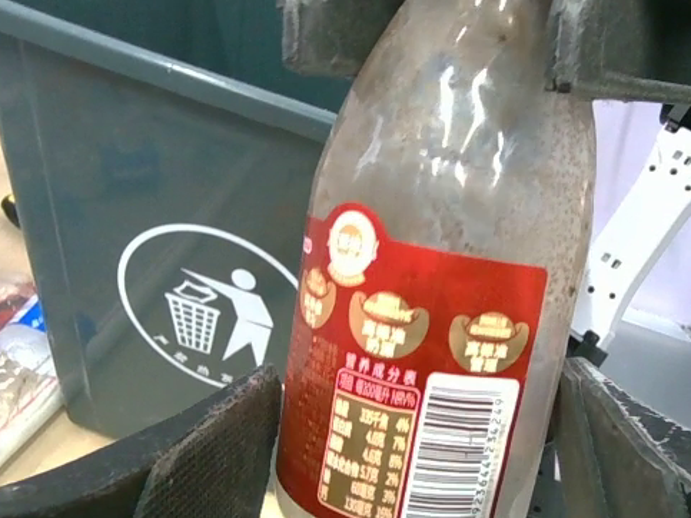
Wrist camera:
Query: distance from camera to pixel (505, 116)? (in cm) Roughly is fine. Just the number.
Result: 10
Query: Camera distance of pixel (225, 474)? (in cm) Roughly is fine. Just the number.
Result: 11
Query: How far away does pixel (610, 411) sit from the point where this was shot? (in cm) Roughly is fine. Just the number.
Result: 10
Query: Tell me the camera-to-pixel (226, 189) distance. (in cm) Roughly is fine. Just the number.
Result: 33
